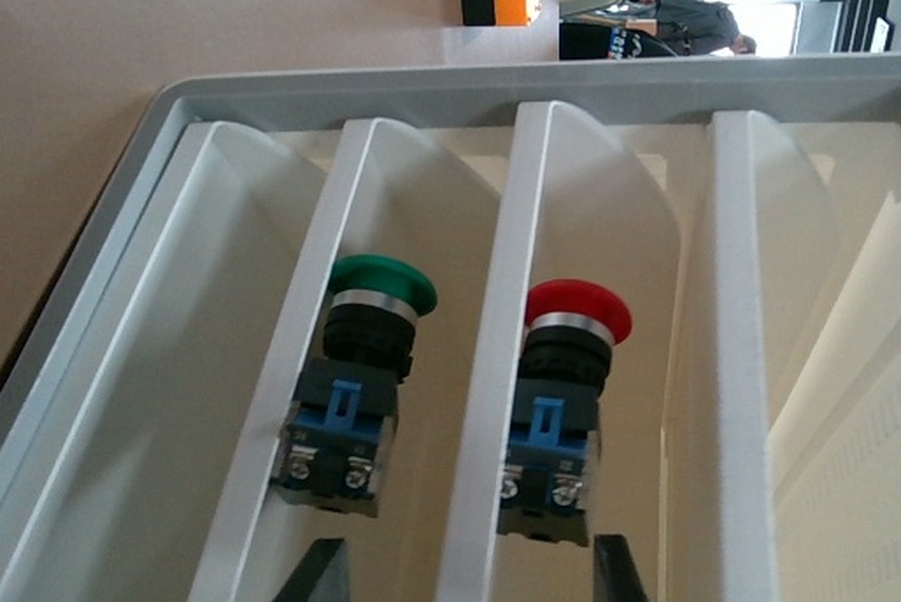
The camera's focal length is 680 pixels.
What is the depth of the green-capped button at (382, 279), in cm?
21.8
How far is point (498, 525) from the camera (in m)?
0.192
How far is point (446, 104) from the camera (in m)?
0.246
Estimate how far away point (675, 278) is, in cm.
25.1
